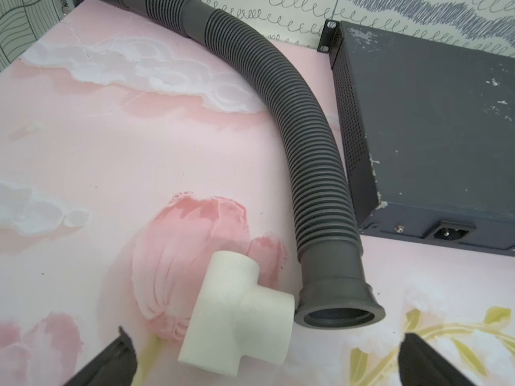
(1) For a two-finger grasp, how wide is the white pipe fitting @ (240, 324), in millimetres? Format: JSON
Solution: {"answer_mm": 58}
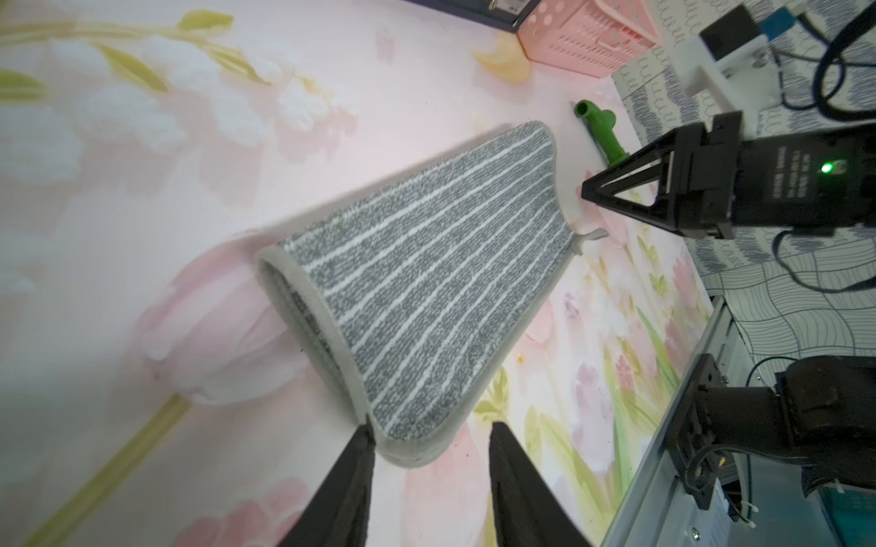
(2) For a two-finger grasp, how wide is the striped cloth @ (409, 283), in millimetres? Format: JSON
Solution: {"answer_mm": 123}
